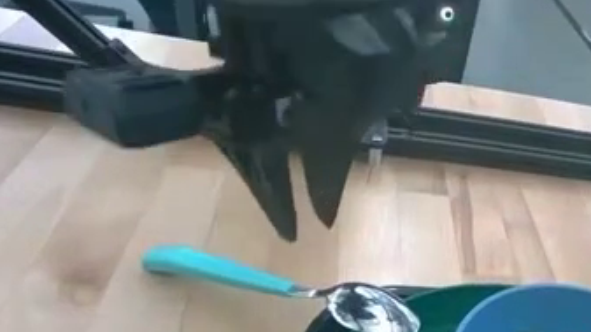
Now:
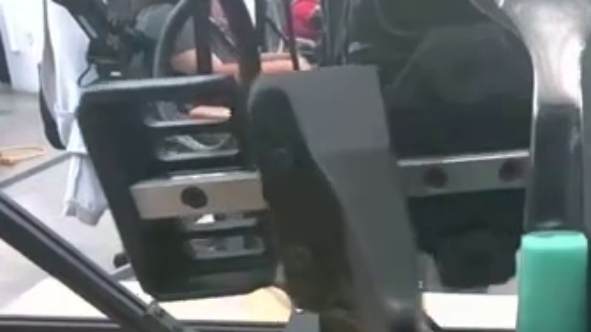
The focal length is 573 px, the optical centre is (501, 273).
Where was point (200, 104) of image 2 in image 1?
out of view
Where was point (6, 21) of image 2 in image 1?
out of view
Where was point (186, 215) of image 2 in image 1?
out of view
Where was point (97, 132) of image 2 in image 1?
out of view
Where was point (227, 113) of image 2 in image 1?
out of view
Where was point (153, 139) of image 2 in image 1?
out of view
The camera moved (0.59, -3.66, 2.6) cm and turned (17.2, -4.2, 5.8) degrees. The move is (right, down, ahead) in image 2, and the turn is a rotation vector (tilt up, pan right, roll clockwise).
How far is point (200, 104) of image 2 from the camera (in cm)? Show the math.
In image 1: out of view, so can't triangulate
Depth by eye ≈ 12.4 cm
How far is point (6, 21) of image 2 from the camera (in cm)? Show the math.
In image 1: out of view, so can't triangulate
Depth by eye ≈ 430.0 cm
